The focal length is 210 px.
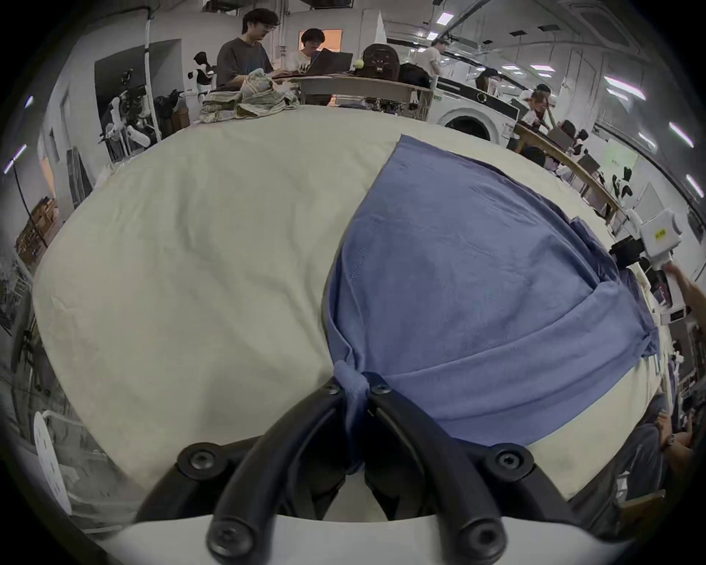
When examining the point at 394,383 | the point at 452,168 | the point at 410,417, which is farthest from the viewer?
the point at 452,168

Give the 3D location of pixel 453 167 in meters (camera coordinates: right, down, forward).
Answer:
(0.147, -0.170, 0.257)

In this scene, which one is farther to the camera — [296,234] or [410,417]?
[296,234]

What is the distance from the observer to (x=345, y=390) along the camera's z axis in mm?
106

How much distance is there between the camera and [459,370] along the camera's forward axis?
12.9 cm

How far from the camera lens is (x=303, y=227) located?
156mm

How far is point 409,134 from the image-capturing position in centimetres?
39.8

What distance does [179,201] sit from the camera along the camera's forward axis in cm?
17.2

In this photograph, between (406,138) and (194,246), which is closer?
(194,246)

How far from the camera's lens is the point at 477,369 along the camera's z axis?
13.0 centimetres

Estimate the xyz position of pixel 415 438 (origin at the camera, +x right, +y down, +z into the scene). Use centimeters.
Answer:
(2.7, 6.7, 7.2)

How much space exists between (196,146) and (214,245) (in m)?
0.362

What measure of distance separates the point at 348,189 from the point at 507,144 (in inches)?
60.18

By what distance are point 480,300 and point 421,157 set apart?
0.228m

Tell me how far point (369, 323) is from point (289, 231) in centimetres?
9.1

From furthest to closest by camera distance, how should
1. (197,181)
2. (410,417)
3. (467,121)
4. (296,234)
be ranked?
(467,121) > (197,181) > (296,234) > (410,417)

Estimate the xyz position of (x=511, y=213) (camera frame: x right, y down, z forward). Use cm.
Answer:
(20.5, -9.0, 21.3)

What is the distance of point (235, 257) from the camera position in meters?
0.136

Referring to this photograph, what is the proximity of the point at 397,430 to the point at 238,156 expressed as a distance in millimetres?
353

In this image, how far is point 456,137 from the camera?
0.529 metres

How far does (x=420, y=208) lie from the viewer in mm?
186

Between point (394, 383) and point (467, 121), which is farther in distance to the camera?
point (467, 121)

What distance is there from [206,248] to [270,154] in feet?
0.598
